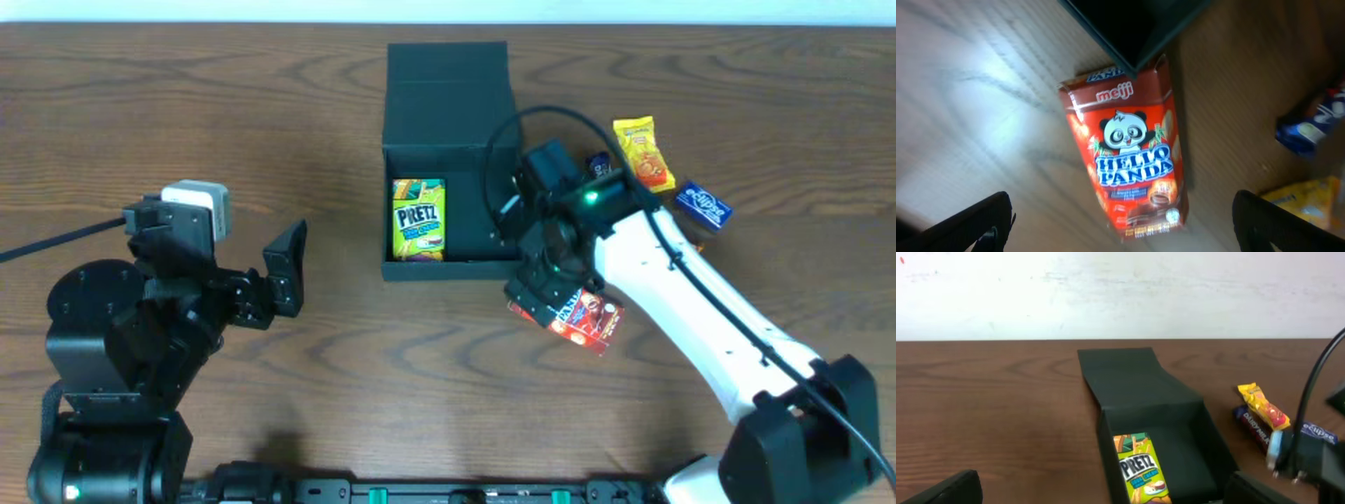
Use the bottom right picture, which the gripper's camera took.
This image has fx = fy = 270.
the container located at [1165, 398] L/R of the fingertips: right
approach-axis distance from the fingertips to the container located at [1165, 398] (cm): 37.3
